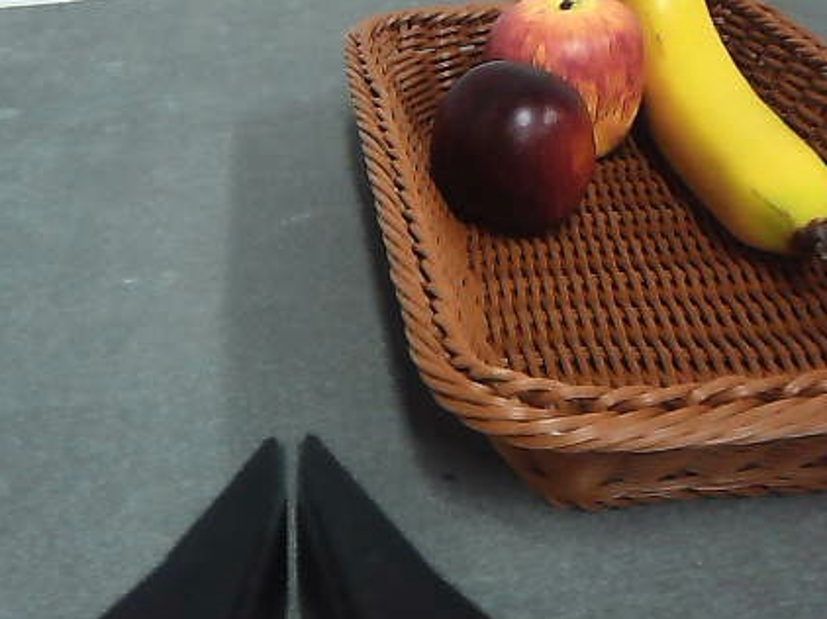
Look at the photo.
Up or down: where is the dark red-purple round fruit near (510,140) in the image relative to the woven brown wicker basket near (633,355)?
up

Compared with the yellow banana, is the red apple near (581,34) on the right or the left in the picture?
left

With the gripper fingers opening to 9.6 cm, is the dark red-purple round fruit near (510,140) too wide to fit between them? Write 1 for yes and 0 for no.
0

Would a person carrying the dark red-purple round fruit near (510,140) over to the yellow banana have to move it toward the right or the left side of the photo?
right

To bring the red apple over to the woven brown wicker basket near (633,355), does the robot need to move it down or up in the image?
down

